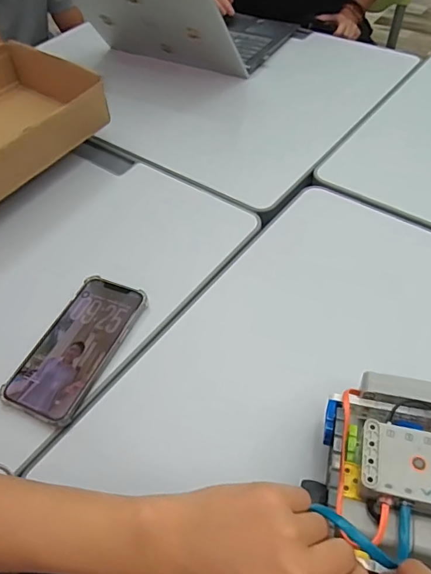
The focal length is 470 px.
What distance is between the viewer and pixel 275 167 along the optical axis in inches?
30.12

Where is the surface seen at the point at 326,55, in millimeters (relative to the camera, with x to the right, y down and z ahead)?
(208, -434, 860)

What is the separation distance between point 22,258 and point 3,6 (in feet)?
3.423

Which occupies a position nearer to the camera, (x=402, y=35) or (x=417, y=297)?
(x=417, y=297)

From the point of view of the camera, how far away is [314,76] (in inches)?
32.79

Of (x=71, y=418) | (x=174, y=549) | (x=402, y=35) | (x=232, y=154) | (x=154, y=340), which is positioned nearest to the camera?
(x=174, y=549)

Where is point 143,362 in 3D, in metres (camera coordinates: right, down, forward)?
(-0.073, 0.077, 0.475)

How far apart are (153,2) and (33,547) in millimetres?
764

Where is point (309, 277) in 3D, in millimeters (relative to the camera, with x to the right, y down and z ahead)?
(114, -12, 562)

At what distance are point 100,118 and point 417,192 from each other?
45.0cm

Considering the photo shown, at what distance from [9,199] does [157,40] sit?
43.6cm

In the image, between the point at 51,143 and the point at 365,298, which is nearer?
the point at 365,298

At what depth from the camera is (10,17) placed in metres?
1.286

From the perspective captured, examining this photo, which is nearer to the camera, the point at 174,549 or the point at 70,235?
the point at 174,549

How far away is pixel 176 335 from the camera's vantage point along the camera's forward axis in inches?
19.48

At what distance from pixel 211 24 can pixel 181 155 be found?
0.206 m

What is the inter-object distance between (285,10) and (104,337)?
982 mm

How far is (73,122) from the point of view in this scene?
0.625m

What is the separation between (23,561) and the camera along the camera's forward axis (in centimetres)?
27.3

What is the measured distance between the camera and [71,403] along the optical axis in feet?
1.467

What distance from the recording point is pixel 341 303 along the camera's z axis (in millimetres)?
547

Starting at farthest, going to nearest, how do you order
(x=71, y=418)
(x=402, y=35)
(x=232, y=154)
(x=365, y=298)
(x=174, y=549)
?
(x=402, y=35) > (x=232, y=154) > (x=365, y=298) > (x=71, y=418) > (x=174, y=549)

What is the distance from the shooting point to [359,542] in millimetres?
290
